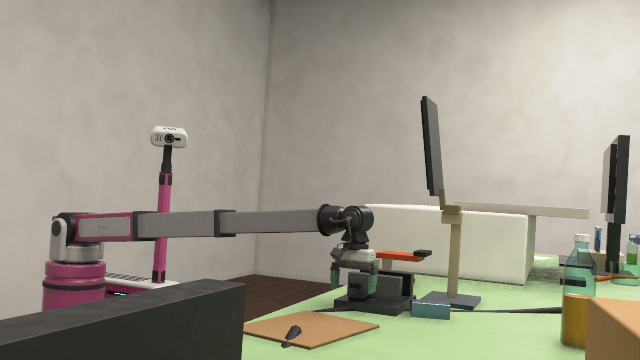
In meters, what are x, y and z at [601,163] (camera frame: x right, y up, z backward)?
(2.986, 0.175, -6.400)

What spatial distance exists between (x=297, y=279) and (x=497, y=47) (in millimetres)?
3672

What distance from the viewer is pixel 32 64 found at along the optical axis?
4420mm

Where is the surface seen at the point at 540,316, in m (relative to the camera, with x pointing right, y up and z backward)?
(0.640, -0.396, -1.750)

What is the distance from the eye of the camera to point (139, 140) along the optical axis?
558.9 centimetres

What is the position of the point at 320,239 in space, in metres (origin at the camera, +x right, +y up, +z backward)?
(0.006, -0.742, -7.528)

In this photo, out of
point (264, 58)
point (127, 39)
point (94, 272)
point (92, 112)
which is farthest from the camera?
point (264, 58)

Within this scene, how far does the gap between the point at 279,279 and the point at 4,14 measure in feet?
14.55

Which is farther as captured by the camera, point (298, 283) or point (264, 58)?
point (264, 58)

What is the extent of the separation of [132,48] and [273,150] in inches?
107.92

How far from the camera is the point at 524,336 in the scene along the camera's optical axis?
1470 mm

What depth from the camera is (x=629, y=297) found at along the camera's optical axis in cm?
225.5

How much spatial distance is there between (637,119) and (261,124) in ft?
14.30

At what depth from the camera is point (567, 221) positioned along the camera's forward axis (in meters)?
6.50

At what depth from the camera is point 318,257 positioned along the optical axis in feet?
24.70

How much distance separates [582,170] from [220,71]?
4.12 metres

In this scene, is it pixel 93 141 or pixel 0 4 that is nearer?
pixel 0 4

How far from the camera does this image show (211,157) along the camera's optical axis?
676.0 cm

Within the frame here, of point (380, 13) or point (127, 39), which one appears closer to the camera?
point (127, 39)

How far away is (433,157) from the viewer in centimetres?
188.0

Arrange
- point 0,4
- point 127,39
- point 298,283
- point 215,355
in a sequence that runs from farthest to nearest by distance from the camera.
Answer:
point 298,283 > point 127,39 > point 0,4 > point 215,355

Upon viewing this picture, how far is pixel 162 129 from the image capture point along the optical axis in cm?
245.0

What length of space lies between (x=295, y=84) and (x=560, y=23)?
10.488ft
